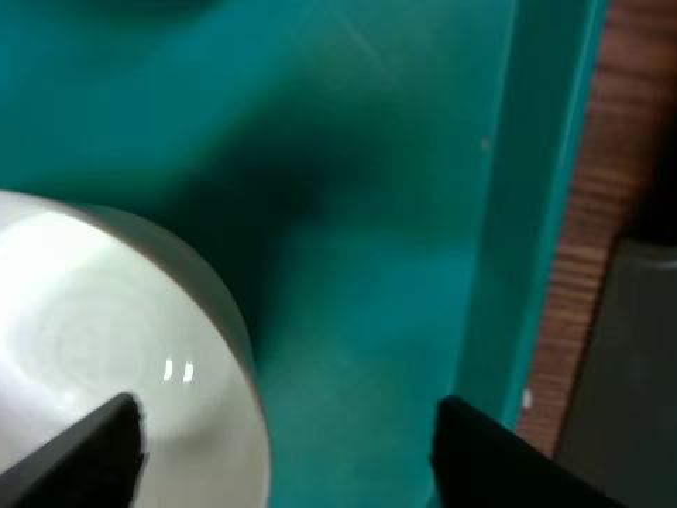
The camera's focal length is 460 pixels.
Prompt: Lateral offset, tool tip to the white cup? Tell me briefly.
Response: Approximately 7.9 cm left.

Prompt: What is the depth gap between the gripper fingertips and the white cup, along the approach direction only? Tell me briefly.
Response: The white cup: 4.9 cm.

